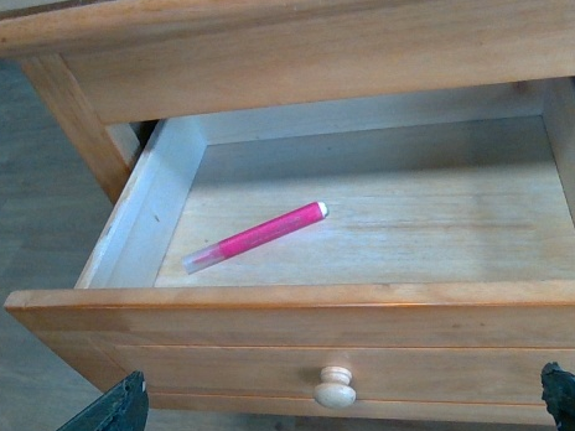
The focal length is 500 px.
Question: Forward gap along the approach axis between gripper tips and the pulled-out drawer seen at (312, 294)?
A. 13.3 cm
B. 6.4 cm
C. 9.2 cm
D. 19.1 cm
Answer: A. 13.3 cm

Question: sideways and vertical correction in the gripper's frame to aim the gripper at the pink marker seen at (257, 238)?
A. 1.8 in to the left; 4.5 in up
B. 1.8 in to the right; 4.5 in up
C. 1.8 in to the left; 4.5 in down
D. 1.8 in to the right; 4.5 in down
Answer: C. 1.8 in to the left; 4.5 in down

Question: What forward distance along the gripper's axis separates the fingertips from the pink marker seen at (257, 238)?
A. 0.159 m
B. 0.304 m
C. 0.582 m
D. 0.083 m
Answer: B. 0.304 m

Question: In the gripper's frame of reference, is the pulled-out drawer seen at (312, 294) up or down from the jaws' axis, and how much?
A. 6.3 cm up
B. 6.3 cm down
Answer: B. 6.3 cm down

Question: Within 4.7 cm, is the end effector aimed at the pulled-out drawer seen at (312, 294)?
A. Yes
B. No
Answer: B. No

